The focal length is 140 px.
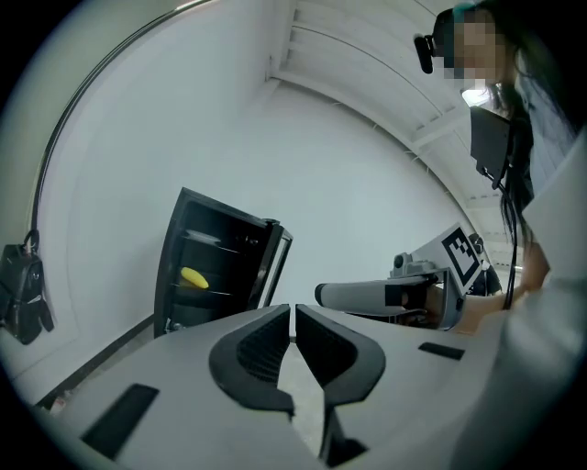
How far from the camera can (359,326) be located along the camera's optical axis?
66 millimetres

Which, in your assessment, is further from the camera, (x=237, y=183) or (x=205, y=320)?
(x=237, y=183)

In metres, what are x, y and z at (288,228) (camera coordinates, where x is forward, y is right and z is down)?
(1.228, -0.050, -0.060)

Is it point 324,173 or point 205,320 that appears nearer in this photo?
point 205,320

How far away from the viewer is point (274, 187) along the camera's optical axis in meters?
1.201

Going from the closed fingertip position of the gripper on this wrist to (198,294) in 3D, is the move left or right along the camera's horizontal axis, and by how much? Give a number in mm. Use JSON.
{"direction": "left", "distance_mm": 568}

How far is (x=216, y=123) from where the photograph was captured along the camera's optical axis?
0.837 m

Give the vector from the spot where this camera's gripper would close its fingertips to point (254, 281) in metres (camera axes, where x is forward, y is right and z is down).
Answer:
(0.435, -0.171, 0.139)

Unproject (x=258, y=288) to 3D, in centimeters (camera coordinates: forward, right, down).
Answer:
(54.7, -15.0, 22.5)

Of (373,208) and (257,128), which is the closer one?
(257,128)

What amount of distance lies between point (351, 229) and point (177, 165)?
153.3 centimetres

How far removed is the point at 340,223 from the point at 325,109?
1.377m

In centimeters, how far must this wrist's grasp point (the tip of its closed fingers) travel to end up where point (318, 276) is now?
124.2

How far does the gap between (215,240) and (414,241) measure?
216.1cm

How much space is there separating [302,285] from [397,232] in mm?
1285

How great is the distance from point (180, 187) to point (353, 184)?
5.059ft

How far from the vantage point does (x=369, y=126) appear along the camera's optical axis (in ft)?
4.567

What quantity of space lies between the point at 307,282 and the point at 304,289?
77 millimetres

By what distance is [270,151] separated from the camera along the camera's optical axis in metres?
1.187

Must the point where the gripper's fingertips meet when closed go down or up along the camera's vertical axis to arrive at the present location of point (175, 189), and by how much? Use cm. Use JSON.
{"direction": "up", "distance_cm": 36.3}

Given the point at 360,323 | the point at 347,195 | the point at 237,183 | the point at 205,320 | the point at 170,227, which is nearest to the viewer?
the point at 360,323

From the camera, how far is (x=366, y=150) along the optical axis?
4.509 feet

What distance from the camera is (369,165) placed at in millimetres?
1376

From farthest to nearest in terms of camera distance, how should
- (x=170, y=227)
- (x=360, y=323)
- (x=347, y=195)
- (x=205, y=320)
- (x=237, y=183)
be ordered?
(x=347, y=195)
(x=237, y=183)
(x=205, y=320)
(x=170, y=227)
(x=360, y=323)

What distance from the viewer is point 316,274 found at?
127.7cm

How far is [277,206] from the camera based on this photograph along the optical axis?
47.59 inches

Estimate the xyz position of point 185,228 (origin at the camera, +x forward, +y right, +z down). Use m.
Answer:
(0.504, -0.462, -0.029)
